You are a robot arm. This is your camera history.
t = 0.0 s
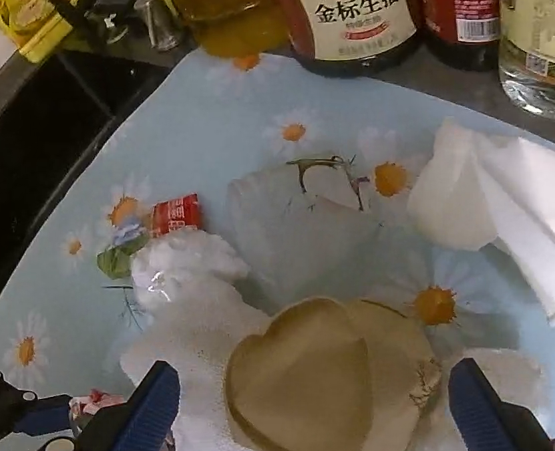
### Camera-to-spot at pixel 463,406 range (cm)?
approximately 9.4 cm

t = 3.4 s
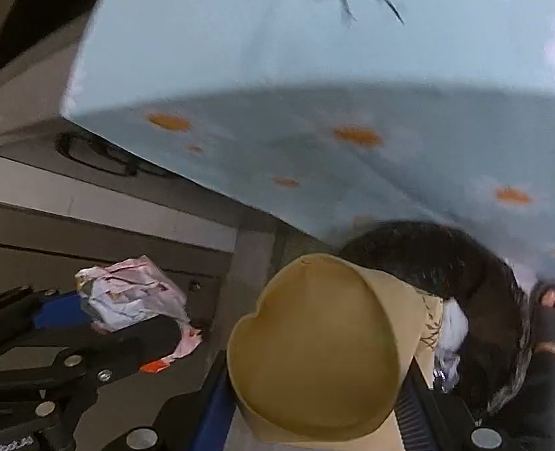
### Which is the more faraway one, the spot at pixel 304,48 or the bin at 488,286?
the bin at 488,286

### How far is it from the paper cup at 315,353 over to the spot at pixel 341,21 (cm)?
approximately 11.3 cm

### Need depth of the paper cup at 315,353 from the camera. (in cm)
approximately 10.1 cm

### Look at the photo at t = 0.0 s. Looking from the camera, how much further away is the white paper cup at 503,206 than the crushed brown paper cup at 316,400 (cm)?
approximately 2.5 cm

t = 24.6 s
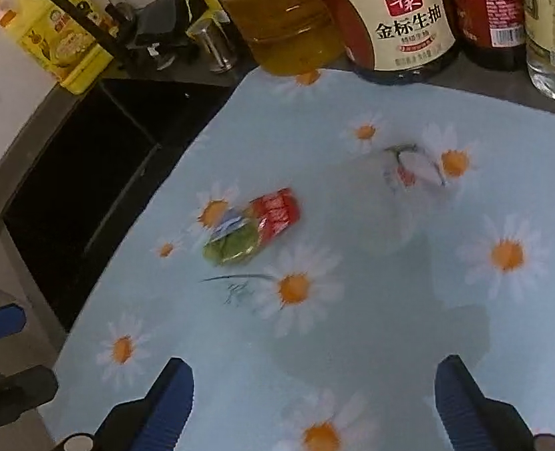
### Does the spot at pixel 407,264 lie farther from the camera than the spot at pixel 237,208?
no

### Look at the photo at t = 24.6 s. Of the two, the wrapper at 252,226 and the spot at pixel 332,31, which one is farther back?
the spot at pixel 332,31

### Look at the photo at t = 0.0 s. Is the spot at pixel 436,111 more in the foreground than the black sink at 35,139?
yes

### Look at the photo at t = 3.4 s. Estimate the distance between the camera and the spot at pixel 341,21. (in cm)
approximately 13.6 cm

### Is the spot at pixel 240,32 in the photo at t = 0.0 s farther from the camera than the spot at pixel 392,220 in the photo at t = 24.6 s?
yes

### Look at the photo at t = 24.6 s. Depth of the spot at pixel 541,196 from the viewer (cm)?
approximately 21.1 cm

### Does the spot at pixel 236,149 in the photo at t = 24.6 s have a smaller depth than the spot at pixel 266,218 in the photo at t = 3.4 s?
yes

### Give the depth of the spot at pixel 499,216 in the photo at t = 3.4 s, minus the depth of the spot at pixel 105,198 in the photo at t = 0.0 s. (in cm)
-5.5 cm

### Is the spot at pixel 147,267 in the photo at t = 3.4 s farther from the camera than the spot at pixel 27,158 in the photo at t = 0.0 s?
no

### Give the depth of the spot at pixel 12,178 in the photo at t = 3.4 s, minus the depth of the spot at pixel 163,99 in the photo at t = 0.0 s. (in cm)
30.1 cm

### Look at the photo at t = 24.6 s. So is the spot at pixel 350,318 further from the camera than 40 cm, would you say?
no

